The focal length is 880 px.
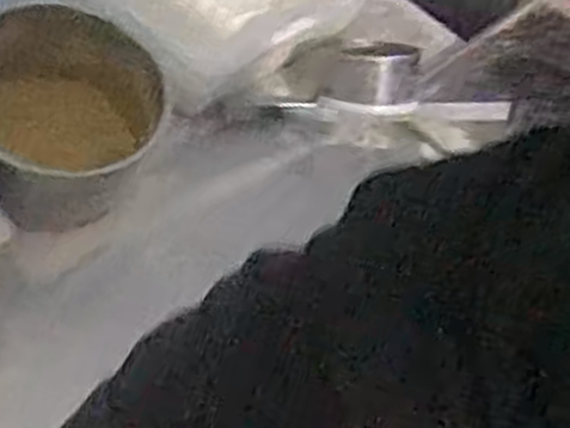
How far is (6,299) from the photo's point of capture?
75.0 centimetres

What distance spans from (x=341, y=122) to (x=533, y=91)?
27.1 centimetres

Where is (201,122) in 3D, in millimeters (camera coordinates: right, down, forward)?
(-85, -92, 900)

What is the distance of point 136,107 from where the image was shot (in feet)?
2.795

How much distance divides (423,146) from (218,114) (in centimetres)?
22.6

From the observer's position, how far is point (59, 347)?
76.0 cm

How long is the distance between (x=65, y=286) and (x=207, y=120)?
0.755 ft

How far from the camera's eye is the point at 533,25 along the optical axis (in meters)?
1.110

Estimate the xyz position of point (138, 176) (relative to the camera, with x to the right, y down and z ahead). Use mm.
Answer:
(-142, -35, 857)

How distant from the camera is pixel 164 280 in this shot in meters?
0.842

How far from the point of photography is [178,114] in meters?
0.891

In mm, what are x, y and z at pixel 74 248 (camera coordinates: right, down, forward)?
(-193, 34, 807)

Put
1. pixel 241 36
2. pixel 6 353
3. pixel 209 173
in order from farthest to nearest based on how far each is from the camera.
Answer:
pixel 241 36 → pixel 209 173 → pixel 6 353

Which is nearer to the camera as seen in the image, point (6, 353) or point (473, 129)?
point (6, 353)

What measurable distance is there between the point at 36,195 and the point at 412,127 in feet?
1.334

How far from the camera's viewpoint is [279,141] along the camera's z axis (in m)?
0.931

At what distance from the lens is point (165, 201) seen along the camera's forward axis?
0.867 meters

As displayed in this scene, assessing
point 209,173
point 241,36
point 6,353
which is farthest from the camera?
point 241,36

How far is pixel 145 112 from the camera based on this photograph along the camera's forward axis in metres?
0.855

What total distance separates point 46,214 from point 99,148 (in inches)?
4.02

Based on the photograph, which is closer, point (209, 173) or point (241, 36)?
point (209, 173)

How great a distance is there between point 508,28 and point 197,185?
1.477 ft
